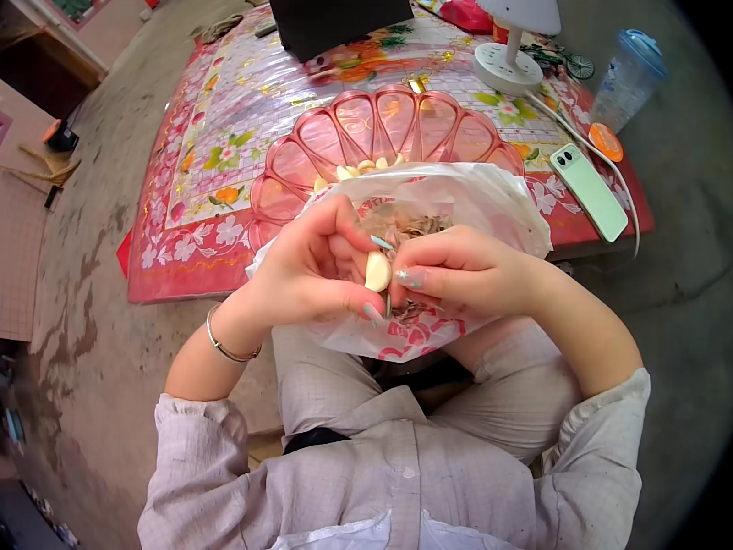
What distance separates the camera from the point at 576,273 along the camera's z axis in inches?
23.96

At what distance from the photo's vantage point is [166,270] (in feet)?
1.252

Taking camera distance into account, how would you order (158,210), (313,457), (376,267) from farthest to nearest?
(158,210) > (313,457) > (376,267)

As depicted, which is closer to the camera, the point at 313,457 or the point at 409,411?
the point at 313,457

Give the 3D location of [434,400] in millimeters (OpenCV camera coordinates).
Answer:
(139, 248, 514)

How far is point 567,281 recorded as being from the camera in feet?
0.589

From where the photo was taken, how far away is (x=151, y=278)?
382 mm

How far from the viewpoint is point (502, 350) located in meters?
0.343

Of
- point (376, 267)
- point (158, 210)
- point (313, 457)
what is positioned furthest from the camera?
point (158, 210)

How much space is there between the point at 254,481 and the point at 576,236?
47.6 centimetres

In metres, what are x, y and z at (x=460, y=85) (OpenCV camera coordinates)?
(0.166, -0.311, 0.374)

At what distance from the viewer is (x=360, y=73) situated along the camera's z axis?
0.409 m

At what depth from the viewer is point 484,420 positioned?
33.9 centimetres

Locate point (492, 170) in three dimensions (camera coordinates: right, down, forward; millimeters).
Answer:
(91, -72, 175)

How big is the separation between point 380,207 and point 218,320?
19.2cm

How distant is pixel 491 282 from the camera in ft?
0.505

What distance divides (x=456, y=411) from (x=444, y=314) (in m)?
0.276

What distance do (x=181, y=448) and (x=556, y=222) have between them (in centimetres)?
50.3

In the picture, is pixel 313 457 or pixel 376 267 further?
pixel 313 457

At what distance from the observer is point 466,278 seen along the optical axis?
15.8 centimetres

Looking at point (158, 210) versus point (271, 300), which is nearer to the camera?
point (271, 300)

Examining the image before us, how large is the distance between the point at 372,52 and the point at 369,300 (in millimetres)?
510

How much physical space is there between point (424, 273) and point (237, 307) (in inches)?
5.29
